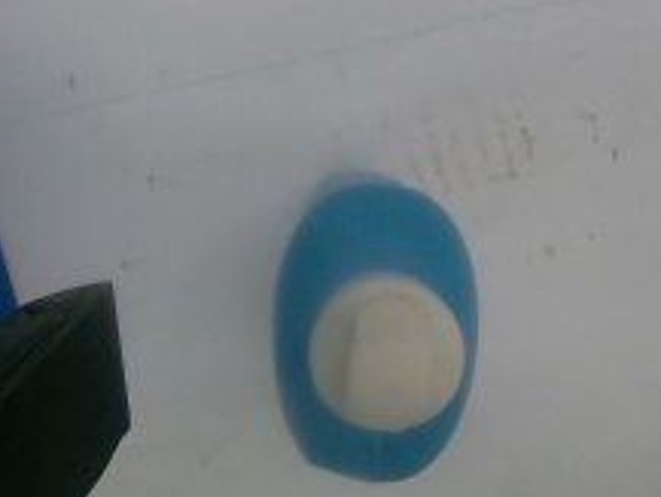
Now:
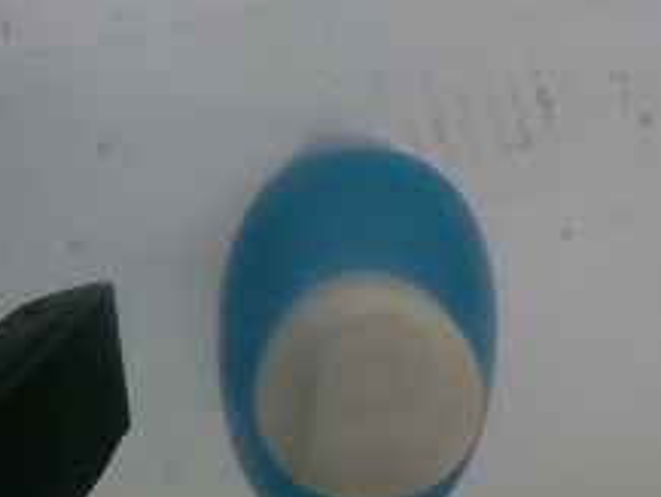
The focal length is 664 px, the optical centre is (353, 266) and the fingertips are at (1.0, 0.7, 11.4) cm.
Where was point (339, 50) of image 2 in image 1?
[352, 97]
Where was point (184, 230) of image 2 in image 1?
[220, 249]
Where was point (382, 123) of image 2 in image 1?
[389, 158]
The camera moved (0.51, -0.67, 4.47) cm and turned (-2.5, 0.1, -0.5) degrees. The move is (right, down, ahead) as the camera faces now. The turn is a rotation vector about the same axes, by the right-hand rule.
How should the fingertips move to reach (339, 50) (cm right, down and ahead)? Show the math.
Same point in image 1: (352, 97)
Lens distortion: small, but there's too little parallax to triangulate reliably
Estimated depth ≈ 27.7 cm
Right of the camera = (x − centre x) × depth / focal length = (339 − 353) × 27.7 / 664 = -0.6 cm
Down from the camera = (y − centre y) × depth / focal length = (50 − 266) × 27.7 / 664 = -9.0 cm
Offset = (right, down, depth) − fingertips = (-0.6, -9.0, 27.7) − (1.0, 0.7, 11.4) = (-1.6, -9.7, 16.3) cm
Is that point where the fingertips would close? no
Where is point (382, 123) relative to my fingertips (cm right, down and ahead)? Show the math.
Same point in image 1: (389, 158)
Lens distortion: small
Corrected for the turn = (389, 158) rotated by (2.5, -0.1, 0.5) degrees = (389, 128)
Shift in x = 389 − 382 = 7 px, too small to triangulate
Estimated depth ≈ 28.4 cm
Right of the camera = (x − centre x) × depth / focal length = (382 − 353) × 28.4 / 664 = 1.2 cm
Down from the camera = (y − centre y) × depth / focal length = (123 − 266) × 28.4 / 664 = -6.1 cm
Offset = (right, down, depth) − fingertips = (1.2, -6.1, 28.4) − (1.0, 0.7, 11.4) = (0.2, -6.8, 17.0) cm
Is that point where the fingertips would close? no
